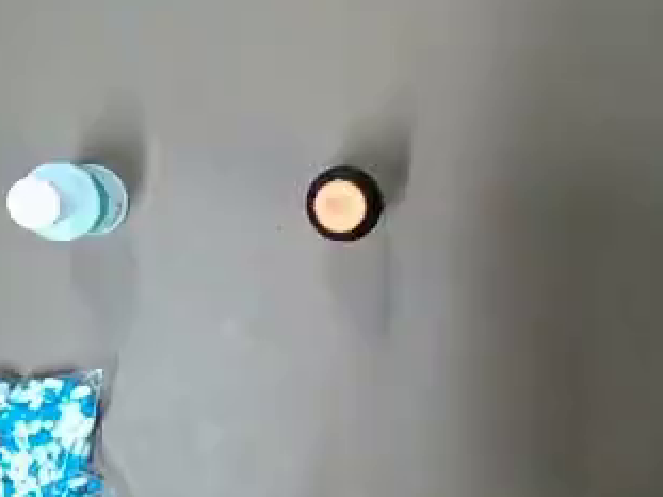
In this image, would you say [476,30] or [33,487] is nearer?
[476,30]

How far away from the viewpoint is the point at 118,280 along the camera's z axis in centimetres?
57.7

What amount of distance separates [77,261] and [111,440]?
0.126m

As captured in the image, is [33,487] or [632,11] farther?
[33,487]

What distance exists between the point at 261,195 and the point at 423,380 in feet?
0.549

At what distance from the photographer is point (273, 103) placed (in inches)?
22.06

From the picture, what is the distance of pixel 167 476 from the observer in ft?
1.920

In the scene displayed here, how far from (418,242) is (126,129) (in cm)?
20.6

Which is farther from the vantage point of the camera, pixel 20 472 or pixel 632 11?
pixel 20 472

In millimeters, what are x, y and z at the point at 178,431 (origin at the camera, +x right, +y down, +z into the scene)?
(-107, 129, 582)

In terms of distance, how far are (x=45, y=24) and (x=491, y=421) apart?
0.395 metres

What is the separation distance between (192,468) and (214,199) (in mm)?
189

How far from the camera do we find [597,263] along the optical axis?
21.74 inches

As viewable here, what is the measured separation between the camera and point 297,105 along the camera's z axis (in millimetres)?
559

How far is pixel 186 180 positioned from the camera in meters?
0.568

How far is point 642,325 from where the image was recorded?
0.553 metres

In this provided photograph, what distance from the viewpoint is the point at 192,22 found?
560mm

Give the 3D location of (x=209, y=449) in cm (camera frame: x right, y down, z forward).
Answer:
(-8.5, 14.1, 58.2)

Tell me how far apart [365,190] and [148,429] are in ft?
0.795

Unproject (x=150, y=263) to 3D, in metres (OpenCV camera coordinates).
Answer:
(-0.121, 0.011, 0.575)

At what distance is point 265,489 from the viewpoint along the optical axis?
0.581 metres
